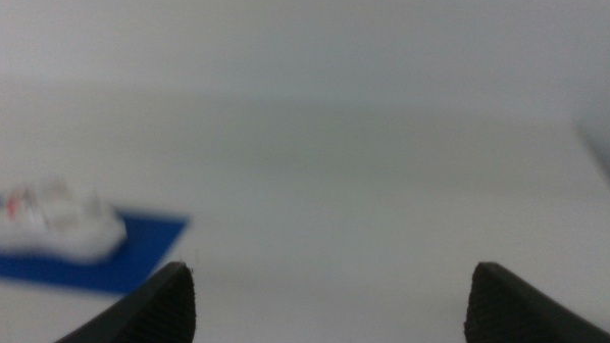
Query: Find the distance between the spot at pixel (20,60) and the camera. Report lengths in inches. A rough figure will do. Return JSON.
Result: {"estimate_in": 28}
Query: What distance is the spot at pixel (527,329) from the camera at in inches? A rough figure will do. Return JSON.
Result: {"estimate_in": 4}
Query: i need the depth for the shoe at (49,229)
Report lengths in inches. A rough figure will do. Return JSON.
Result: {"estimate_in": 14}
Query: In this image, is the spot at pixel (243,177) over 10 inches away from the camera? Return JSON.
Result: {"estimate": true}
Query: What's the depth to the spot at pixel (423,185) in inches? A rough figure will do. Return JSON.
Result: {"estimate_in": 19}
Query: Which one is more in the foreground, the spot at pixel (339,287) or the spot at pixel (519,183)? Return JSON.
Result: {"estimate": "spot at pixel (339,287)"}
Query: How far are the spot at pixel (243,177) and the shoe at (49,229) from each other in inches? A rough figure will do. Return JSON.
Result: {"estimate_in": 8}
